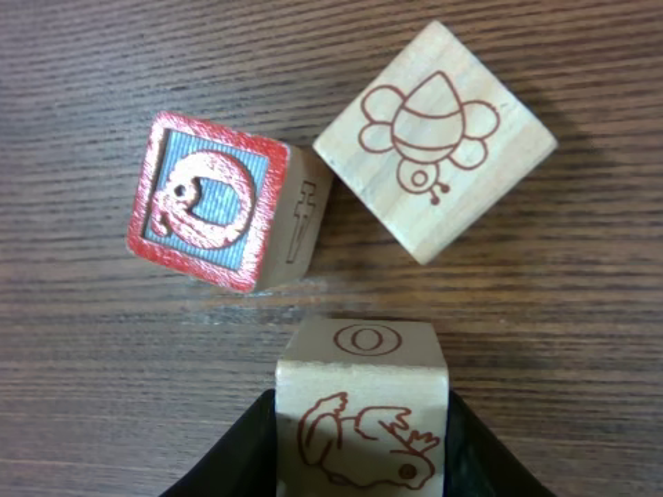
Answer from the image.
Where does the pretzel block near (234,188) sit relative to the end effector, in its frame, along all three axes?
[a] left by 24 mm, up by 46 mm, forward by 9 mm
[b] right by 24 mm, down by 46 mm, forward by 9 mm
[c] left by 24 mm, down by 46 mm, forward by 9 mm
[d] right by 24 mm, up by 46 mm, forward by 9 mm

[a]

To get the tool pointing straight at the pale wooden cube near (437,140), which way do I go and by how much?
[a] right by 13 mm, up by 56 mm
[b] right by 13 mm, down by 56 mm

[a]

